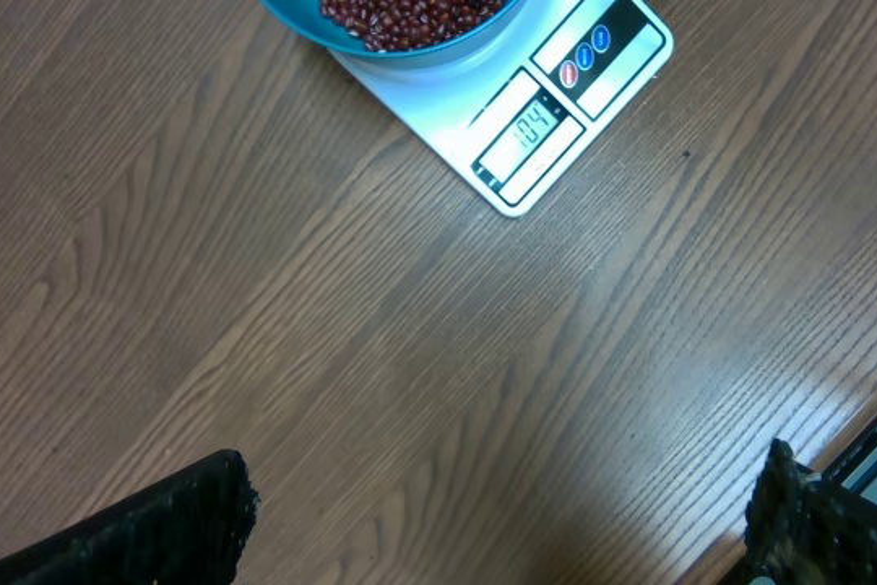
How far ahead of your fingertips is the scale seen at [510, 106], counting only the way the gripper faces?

Along where the gripper points, the separation between its tips and the scale seen at [510, 106] is 10.8 in.

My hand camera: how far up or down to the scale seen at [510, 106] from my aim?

The gripper's vertical error to the scale seen at [510, 106], expressed in its own frame, is 1.3 in up.

